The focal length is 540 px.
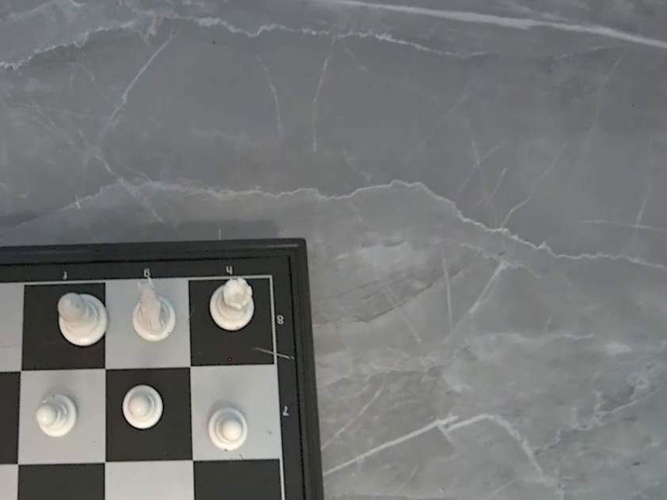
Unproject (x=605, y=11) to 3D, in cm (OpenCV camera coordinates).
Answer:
(12.8, -11.0, 33.7)

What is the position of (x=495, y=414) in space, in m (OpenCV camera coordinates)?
(0.067, 0.070, 0.264)

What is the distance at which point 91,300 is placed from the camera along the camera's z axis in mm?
202

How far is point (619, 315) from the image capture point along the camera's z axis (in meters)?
0.29

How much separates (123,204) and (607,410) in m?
0.23

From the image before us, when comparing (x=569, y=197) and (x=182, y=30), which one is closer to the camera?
(x=182, y=30)

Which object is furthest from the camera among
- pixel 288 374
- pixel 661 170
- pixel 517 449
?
pixel 661 170

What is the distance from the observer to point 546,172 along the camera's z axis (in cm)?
30.4

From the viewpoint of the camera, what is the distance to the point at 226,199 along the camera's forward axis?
25.9cm

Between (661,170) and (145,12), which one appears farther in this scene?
(661,170)

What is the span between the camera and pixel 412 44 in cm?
30.7

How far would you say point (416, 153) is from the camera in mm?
290

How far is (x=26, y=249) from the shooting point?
0.674 ft

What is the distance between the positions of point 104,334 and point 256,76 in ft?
0.48

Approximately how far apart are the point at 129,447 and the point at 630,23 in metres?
0.32

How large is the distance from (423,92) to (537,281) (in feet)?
0.33

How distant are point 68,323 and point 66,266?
3.3 centimetres

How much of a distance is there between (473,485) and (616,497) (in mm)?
61

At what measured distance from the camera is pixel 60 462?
0.616 feet

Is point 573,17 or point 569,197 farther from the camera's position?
point 573,17

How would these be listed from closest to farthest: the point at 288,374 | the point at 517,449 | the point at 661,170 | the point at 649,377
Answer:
1. the point at 288,374
2. the point at 517,449
3. the point at 649,377
4. the point at 661,170

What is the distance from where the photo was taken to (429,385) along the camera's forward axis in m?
0.26

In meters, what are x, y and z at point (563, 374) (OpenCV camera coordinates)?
(0.097, 0.054, 0.277)
